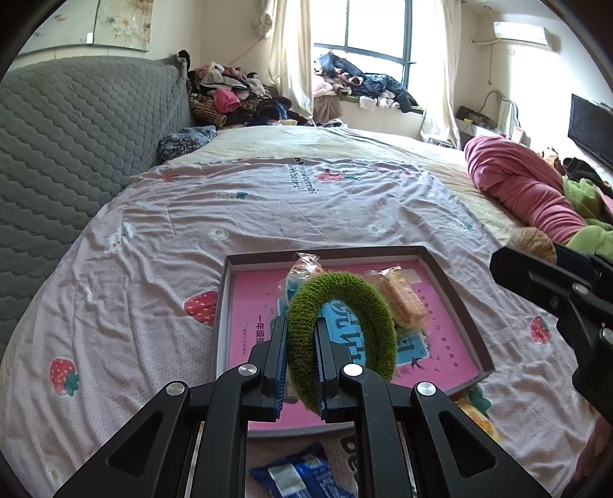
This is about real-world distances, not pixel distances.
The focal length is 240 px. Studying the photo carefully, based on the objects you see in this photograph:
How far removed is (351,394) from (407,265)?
0.318 m

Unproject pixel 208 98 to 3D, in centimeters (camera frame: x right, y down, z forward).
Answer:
(-65.0, -112.8, 124.5)

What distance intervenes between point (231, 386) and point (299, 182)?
1.780 ft

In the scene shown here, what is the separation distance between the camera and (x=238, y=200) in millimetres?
472

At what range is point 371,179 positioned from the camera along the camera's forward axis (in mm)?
600

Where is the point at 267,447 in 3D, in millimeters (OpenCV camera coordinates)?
(-32, 171, 168)

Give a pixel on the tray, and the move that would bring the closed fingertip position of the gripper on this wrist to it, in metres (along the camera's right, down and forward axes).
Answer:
[448, 292], offset (0.208, 0.008, 0.159)

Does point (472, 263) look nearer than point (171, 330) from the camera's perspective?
No

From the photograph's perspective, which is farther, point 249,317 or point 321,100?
point 321,100

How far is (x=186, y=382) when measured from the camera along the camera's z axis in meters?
0.207

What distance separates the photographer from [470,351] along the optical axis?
0.753ft

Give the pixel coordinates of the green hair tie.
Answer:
[340,337]

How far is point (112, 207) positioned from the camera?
1.462 ft

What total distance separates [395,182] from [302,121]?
1.539 metres

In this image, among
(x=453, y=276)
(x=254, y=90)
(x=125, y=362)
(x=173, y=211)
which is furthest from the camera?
(x=254, y=90)

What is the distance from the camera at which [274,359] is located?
8.7 centimetres

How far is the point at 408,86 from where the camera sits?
2.382 metres

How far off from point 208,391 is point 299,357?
1.89 inches

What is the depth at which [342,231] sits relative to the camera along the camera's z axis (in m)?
0.404
